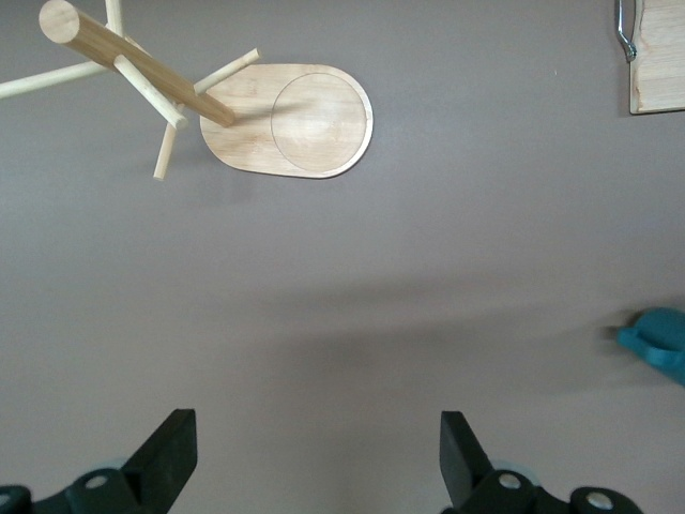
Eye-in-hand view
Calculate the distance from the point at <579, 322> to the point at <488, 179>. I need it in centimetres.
22.6 cm or so.

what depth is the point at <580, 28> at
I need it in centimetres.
Approximately 49.0 cm.

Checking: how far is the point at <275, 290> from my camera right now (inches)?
Roughly 22.1 in.

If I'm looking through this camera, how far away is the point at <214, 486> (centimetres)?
I'd say 61.3 cm.

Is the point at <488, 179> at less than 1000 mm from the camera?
yes

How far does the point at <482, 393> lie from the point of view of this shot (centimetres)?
56.7 cm.

